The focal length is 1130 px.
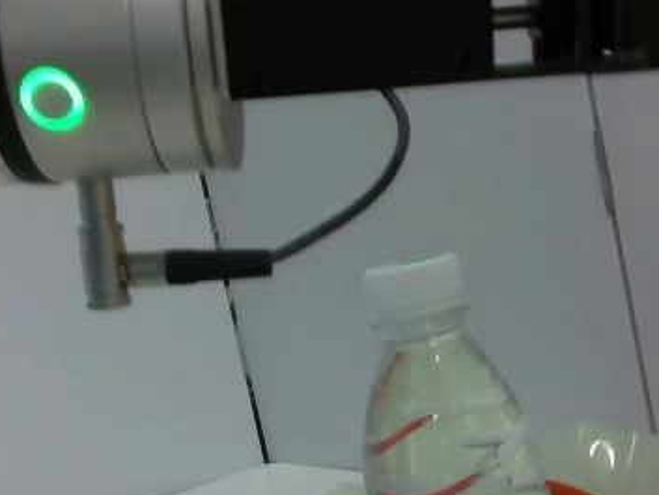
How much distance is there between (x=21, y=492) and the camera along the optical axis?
83.4 cm

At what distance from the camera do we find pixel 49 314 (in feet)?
2.808

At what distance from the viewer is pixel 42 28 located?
0.251 meters

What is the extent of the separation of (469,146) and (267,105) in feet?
0.670

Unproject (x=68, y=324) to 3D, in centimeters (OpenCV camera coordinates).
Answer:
(-20.0, 5.9, 86.2)

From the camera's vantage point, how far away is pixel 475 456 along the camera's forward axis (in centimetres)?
34.8

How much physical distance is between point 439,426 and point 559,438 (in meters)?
0.257

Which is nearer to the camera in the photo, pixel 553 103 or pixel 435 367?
pixel 435 367

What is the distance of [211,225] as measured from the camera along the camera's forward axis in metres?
0.928

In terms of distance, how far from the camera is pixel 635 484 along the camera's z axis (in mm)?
547

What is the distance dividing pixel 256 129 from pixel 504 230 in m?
0.252

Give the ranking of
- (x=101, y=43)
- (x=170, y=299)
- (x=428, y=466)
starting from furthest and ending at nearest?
(x=170, y=299) > (x=428, y=466) > (x=101, y=43)

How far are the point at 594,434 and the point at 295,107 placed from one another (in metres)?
0.345

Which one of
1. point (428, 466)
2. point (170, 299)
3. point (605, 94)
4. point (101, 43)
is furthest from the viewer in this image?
point (170, 299)

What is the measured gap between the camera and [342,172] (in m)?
0.789

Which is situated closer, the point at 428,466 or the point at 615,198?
the point at 428,466

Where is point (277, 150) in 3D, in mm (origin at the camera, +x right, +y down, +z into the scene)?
(-39, -72, 845)

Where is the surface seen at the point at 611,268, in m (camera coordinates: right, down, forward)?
(0.155, 0.012, 0.624)

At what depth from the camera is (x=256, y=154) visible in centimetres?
86.5

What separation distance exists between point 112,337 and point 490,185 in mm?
347

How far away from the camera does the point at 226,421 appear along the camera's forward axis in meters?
0.922

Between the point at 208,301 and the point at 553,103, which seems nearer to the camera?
the point at 553,103

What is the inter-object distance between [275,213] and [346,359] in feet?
0.412
